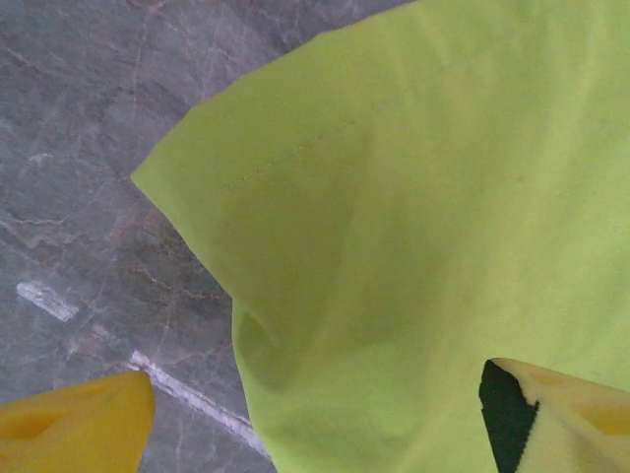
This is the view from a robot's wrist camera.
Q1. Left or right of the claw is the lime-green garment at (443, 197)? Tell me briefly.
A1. Confirmed: right.

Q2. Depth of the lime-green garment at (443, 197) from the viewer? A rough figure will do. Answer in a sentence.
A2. The camera is 125 millimetres from the lime-green garment at (443, 197).

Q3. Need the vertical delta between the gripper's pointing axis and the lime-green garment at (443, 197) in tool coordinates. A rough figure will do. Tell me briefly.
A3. Target offset 29 millimetres up.

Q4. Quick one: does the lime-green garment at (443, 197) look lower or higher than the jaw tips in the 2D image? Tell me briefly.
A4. In the 2D image, the lime-green garment at (443, 197) appears higher than the jaw tips.

